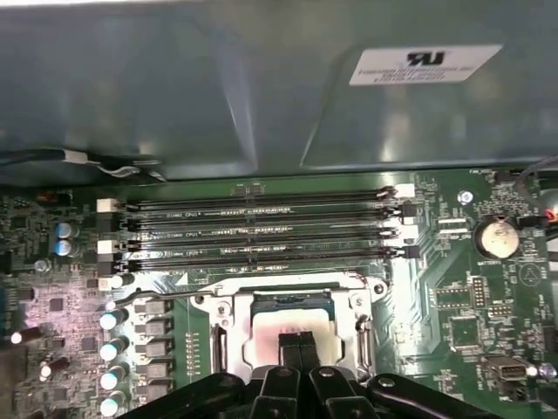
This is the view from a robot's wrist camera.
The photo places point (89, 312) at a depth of 7.0 inches.
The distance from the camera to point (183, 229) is 7.2 inches.
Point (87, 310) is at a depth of 7.0 inches.
